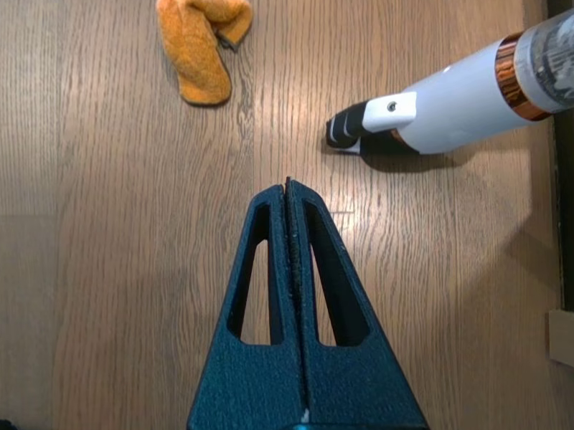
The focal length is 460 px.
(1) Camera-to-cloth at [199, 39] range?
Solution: ~51.7 cm
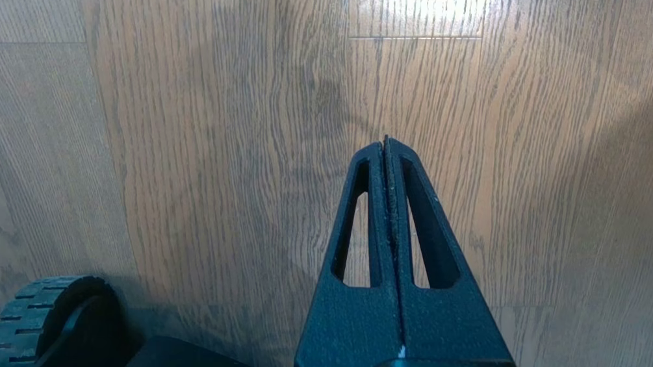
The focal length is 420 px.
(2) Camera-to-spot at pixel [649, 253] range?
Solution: ~47.3 cm
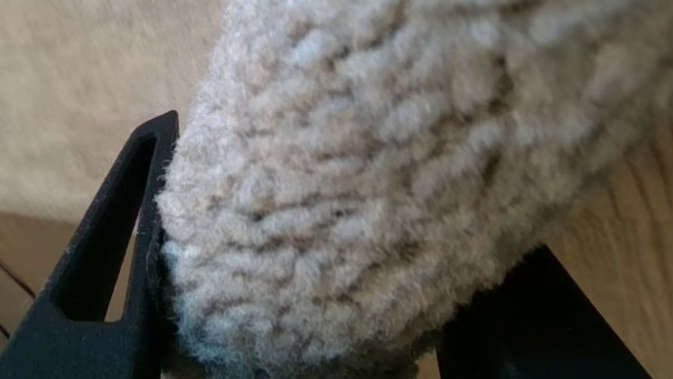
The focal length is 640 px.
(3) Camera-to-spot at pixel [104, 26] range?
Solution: ~44.4 cm
